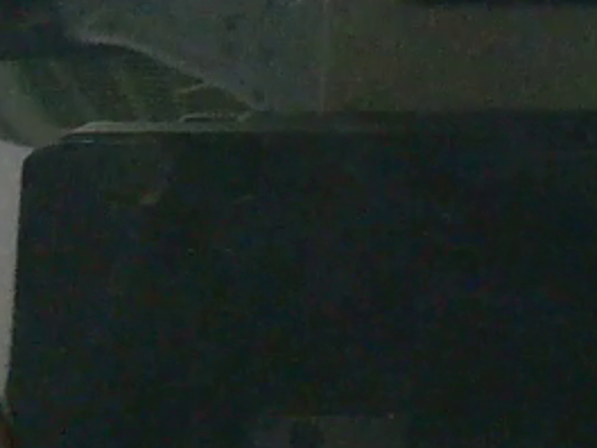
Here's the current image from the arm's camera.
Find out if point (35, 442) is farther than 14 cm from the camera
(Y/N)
N
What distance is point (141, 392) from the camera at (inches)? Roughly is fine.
3 in
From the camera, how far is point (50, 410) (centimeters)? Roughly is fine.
9 cm
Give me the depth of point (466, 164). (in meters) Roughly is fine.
0.07 m
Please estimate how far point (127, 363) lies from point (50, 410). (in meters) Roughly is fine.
0.01 m
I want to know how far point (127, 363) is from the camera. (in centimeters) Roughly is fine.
8 cm
